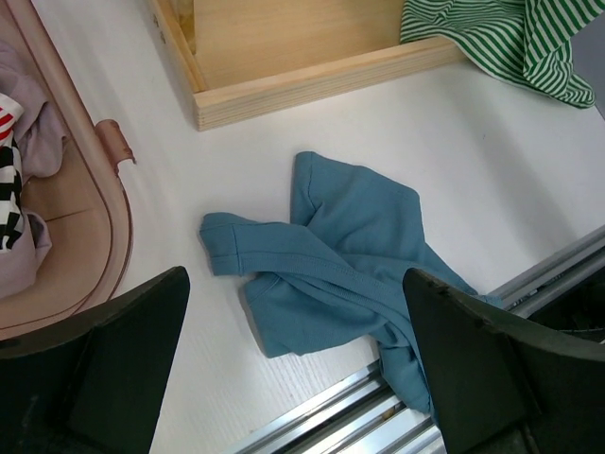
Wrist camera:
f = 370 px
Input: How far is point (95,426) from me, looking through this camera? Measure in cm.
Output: Approx. 8.2 cm.
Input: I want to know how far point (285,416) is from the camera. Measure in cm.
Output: Approx. 36.0 cm.
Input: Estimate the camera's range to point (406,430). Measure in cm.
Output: Approx. 38.4 cm.
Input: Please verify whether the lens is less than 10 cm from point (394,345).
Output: No.
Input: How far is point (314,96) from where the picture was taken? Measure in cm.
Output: Approx. 45.7 cm.
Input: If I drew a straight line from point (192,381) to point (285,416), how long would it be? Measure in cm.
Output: Approx. 9.7 cm.
